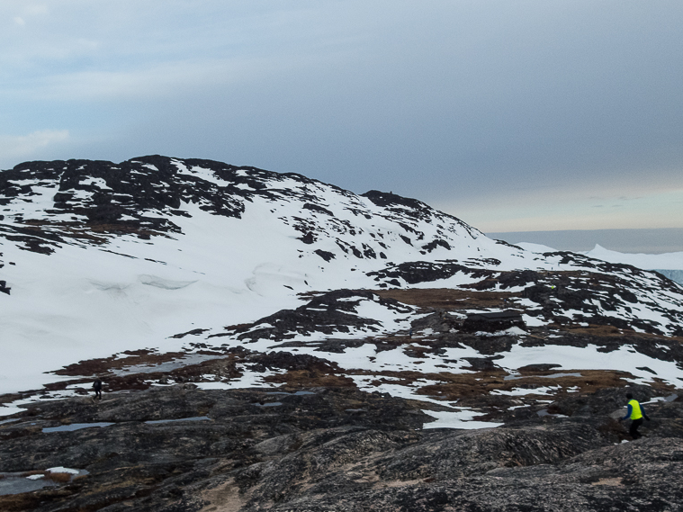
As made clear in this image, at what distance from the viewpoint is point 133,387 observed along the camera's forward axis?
2291 inches

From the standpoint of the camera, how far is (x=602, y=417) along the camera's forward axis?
29573 millimetres

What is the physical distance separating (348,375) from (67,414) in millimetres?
31542

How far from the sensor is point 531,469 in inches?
594

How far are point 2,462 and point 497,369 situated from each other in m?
56.0

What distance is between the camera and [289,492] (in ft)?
59.8

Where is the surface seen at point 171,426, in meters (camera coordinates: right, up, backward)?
(-12.17, -12.43, -37.08)

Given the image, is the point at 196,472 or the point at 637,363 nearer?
the point at 196,472

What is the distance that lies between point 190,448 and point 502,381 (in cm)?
3977

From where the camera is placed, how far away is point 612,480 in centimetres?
1225

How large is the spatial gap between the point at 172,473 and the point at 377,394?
27.9 meters

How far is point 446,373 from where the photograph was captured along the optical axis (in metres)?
66.4

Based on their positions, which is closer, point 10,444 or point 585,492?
point 585,492

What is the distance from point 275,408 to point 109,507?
2247 cm

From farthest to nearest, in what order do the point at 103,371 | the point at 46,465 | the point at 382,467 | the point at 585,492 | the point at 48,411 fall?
1. the point at 103,371
2. the point at 48,411
3. the point at 46,465
4. the point at 382,467
5. the point at 585,492

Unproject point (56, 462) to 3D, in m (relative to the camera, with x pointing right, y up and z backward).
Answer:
(-17.09, -12.56, -31.06)

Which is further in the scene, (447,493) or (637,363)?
(637,363)

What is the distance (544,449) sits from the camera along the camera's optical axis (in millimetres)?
19018

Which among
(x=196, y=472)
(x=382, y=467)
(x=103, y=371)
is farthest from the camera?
(x=103, y=371)

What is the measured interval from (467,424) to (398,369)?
3052cm

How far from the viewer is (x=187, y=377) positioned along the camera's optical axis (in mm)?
62230

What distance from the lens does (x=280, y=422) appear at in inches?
1496

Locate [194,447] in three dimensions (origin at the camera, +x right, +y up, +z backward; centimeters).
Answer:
(-939, -1250, -3302)
